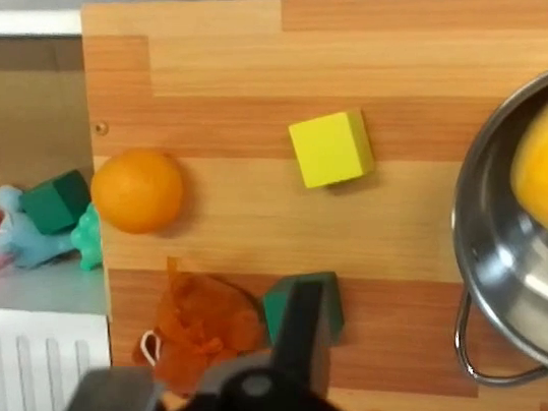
Question: I'd like the distance from the camera to the surface at (x=303, y=206). No need to be exact.
Answer: approx. 371 millimetres

Question: I'd like the distance from the camera to the surface at (x=443, y=385). No need to be exact.
Answer: approx. 361 millimetres

Question: I'd like the distance from the camera to the surface at (x=185, y=143). No need to be exact.
Answer: approx. 387 millimetres

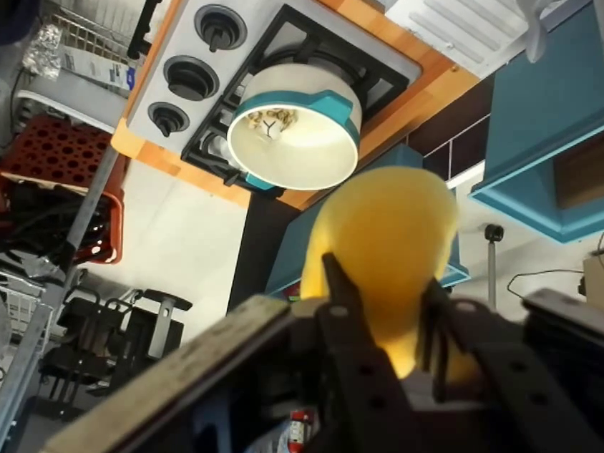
Question: I'd like the distance from the camera to the surface at (x=376, y=89). No need to be exact.
Answer: approx. 503 millimetres

Question: I'd like the distance from the camera to the surface at (x=269, y=4). No need to be exact.
Answer: approx. 448 millimetres

Question: I'd like the distance from the camera to the surface at (x=335, y=130). No need to be exact.
Answer: approx. 501 millimetres

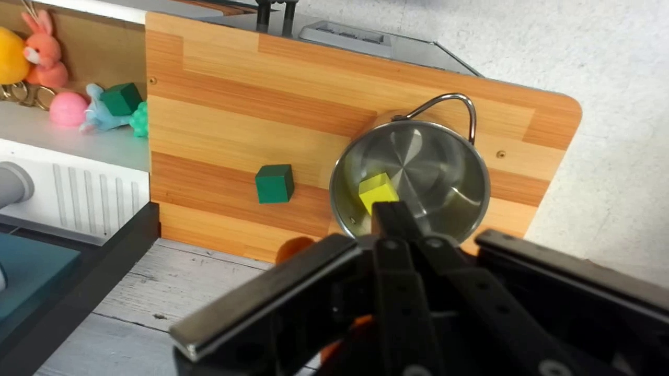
Question: I'd like the distance from the camera to the surface at (x=613, y=189). No need to be exact.
Answer: approx. 868 millimetres

Question: I'd like the distance from the camera to the surface at (x=505, y=340). No need to be exact.
Answer: approx. 76 millimetres

Question: I'd like the distance from the camera to the surface at (x=82, y=312). No need to be exact.
Answer: approx. 323 millimetres

